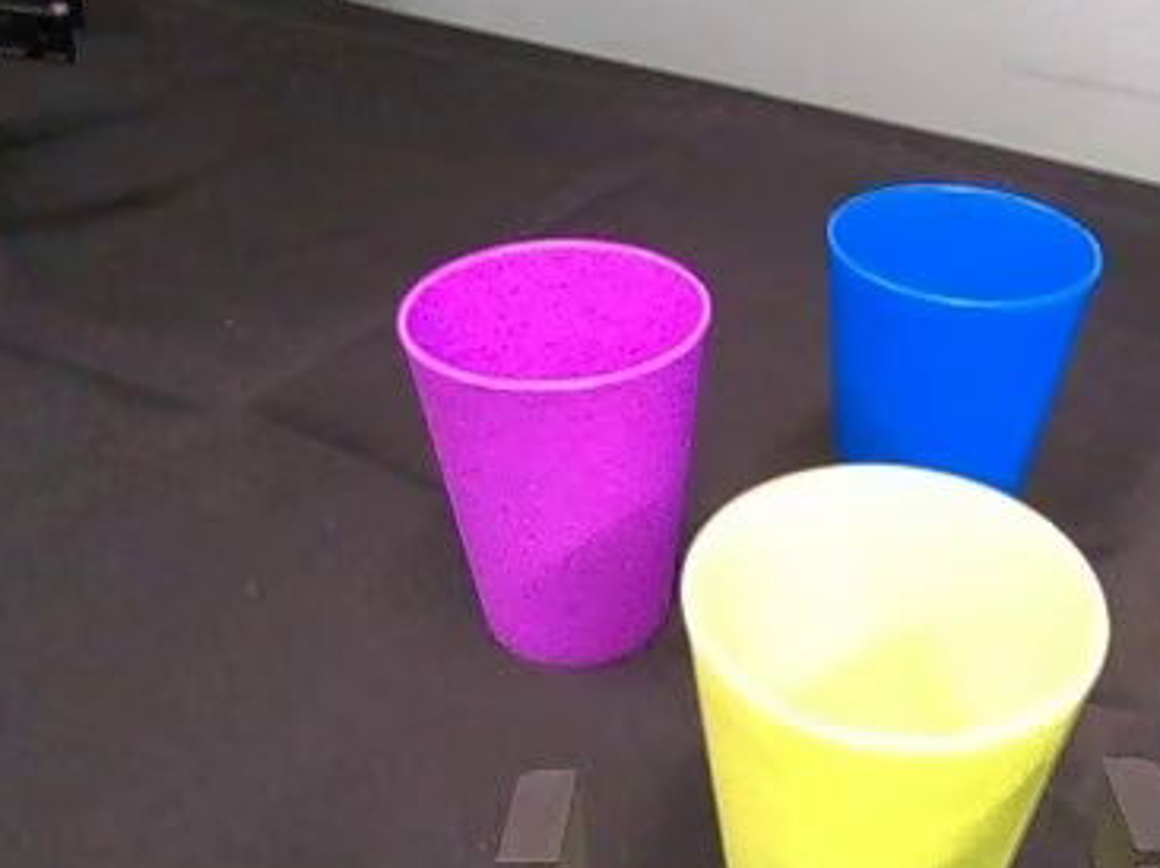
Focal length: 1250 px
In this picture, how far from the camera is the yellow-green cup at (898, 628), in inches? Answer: Approximately 8.7 in
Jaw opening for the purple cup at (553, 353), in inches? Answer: Approximately 2.1 in
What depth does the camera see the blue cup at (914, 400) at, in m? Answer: Approximately 0.282 m
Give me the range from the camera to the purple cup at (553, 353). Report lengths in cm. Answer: Approximately 29.2 cm
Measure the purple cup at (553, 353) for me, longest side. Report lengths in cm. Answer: Approximately 9.4 cm
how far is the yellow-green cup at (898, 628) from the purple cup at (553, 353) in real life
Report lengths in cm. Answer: Approximately 11.6 cm
